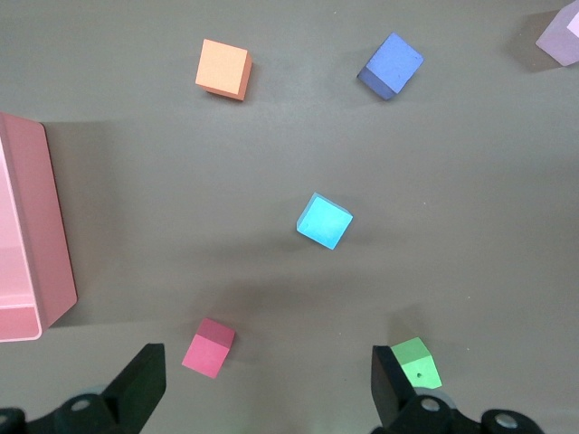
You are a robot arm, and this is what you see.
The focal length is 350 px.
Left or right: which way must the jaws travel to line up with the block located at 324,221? right
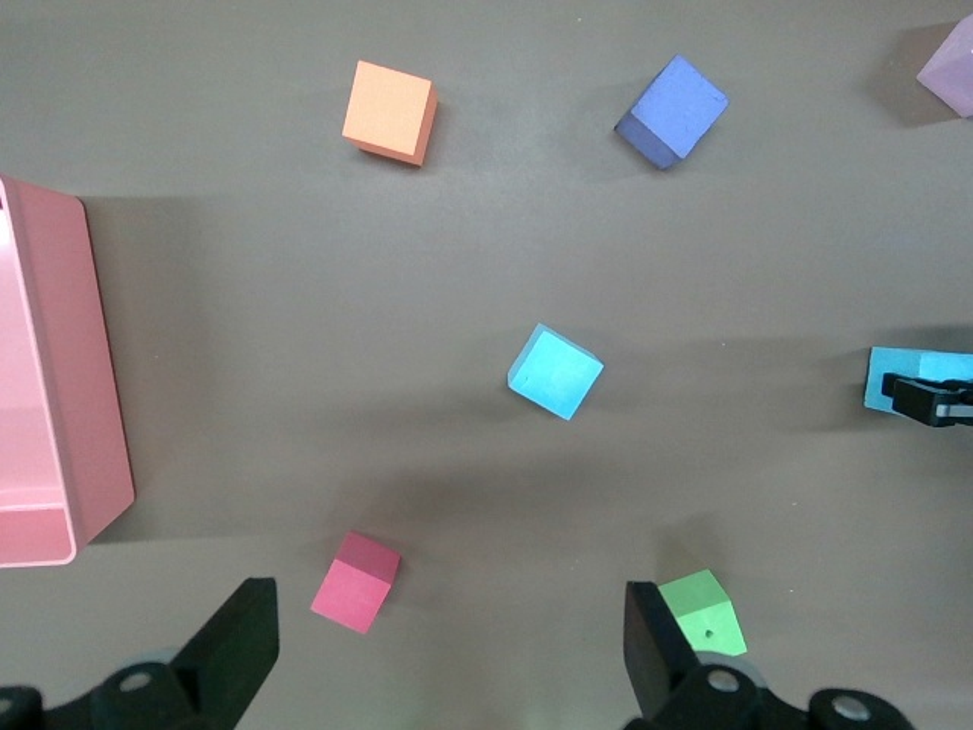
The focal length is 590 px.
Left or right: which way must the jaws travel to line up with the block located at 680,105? right
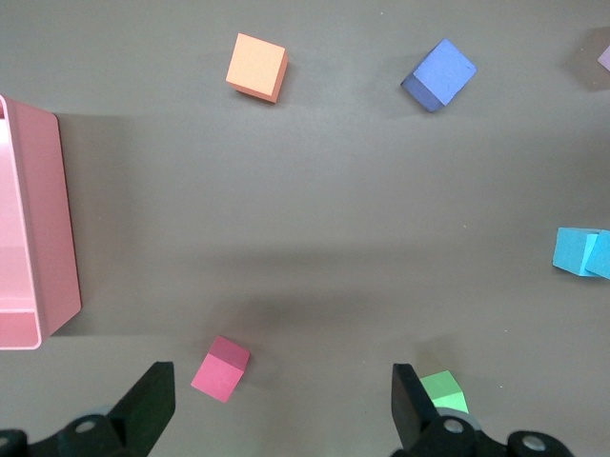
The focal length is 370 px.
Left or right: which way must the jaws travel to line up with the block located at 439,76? right
